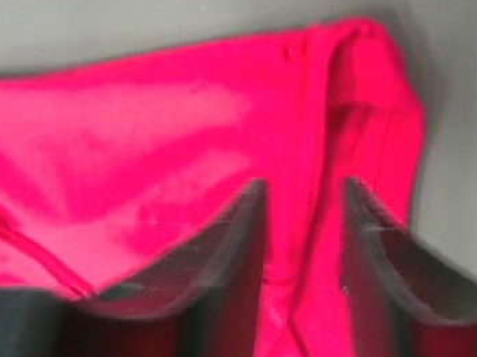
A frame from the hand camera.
Distance from the fingertips to the red cloth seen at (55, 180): 16 centimeters.
